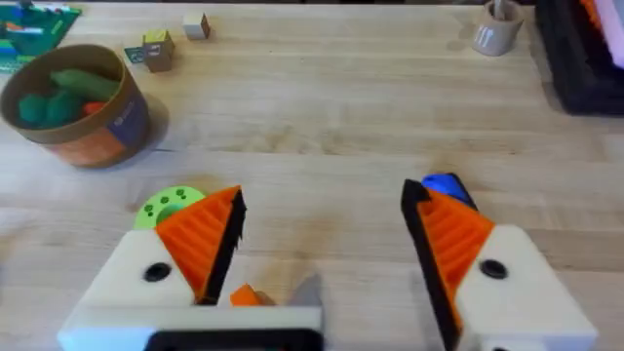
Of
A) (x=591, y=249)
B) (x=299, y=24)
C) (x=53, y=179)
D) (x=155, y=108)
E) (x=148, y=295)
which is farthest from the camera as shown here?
(x=299, y=24)

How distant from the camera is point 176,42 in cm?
60.0

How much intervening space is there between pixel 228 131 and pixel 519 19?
0.450 metres

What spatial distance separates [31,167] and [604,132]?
773mm

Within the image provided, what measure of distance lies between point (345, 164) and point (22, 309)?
0.397 metres

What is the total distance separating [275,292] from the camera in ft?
1.265

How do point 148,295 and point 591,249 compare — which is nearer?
point 148,295

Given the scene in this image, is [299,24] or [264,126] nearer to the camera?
[264,126]

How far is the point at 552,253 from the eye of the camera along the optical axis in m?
0.399

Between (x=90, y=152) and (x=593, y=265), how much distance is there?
0.588 metres

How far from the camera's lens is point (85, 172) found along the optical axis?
18.52 inches

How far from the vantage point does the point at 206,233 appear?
14.3 cm

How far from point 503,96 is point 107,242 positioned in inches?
22.14

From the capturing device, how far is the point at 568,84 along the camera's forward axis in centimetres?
48.3

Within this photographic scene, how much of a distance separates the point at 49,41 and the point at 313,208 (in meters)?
0.545

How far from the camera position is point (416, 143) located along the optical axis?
479mm

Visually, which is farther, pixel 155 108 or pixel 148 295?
pixel 155 108

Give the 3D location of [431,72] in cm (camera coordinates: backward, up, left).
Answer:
(-54.5, 15.0, -17.6)

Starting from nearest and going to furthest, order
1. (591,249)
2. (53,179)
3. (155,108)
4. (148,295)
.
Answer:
(148,295) < (591,249) < (53,179) < (155,108)

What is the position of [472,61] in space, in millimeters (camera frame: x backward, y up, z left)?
(-556, 170, -243)

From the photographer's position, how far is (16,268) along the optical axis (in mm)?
406

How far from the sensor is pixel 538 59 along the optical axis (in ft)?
1.819

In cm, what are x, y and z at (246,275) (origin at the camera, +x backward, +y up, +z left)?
(-39.6, -11.7, 7.8)
